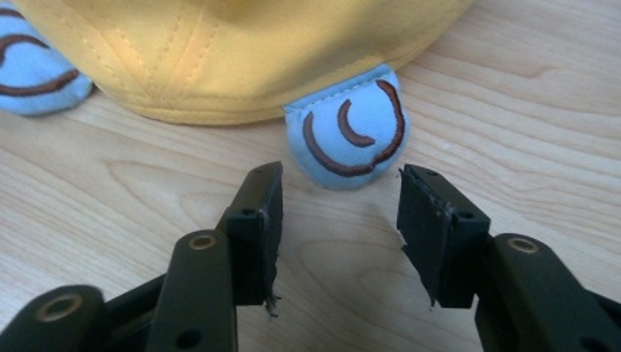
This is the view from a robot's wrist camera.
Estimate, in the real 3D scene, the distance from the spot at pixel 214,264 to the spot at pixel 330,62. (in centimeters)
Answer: ~8.7 cm
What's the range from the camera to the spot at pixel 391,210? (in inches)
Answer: ~4.8 in
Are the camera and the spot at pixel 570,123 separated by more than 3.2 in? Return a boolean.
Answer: true
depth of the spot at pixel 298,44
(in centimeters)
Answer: ~11.1 cm
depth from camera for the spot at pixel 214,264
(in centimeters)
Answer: ~6.1 cm
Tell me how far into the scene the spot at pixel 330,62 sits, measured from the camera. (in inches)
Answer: ~4.7 in
